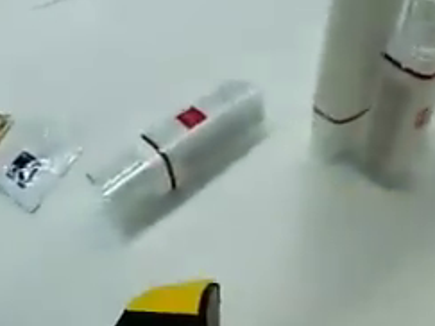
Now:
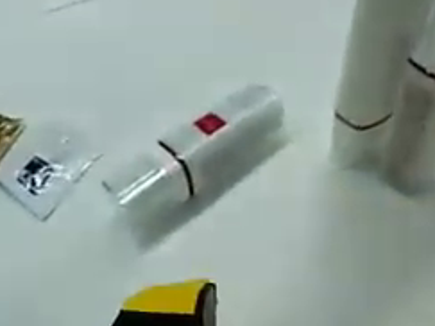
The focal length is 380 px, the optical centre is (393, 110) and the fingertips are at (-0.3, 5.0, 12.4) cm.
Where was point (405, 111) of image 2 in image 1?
[382, 105]
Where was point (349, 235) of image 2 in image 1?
[329, 227]
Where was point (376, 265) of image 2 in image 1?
[356, 257]
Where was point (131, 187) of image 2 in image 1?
[115, 179]
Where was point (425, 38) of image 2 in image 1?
[397, 32]
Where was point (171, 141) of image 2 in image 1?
[154, 134]
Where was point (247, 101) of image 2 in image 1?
[228, 95]
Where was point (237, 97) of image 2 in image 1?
[218, 92]
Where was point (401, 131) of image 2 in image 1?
[379, 125]
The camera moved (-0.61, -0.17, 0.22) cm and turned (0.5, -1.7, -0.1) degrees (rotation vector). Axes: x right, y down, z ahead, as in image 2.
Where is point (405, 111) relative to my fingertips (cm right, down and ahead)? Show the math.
Same point in image 1: (382, 105)
Lens distortion: small
With the camera's turn undone = (382, 105) rotated by (-0.5, 1.7, 0.1) degrees = (393, 108)
Parallax in x = 393 - 405 = -12 px
Pixels from centre = 393 - 393 = 0 px
Depth = (focal length × move right - pixels from centre × move ahead) / parallax = (380 × (-0.61) - 0 × 0.22) / (-12) = (-231.8 - 0) / (-12) = -231.8 / (-12) = 19.3 cm
Right of the camera = (x - centre x) × depth / focal length = (405 - 393) × 19.3 / 380 = 0.6 cm
Down from the camera = (y - centre y) × depth / focal length = (111 - 110) × 19.3 / 380 = 0.1 cm
From the fingertips = (right, down, depth) - fingertips = (0.6, 0.1, 19.3) - (-0.3, 5.0, 12.4) = (0.9, -4.9, 6.9) cm
Would the fingertips close on that exact spot? no
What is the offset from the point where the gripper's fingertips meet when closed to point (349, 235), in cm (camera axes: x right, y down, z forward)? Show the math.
Same point in image 1: (329, 227)
Lens distortion: too large to triangulate
Estimated depth ≈ 19.5 cm
Right of the camera ≈ -2.3 cm
Down from the camera ≈ 6.7 cm
From the fingertips = (right, down, depth) - fingertips = (-2.3, 6.7, 19.5) - (-0.3, 5.0, 12.4) = (-2.0, 1.7, 7.1) cm
Would the fingertips close on that exact spot? no
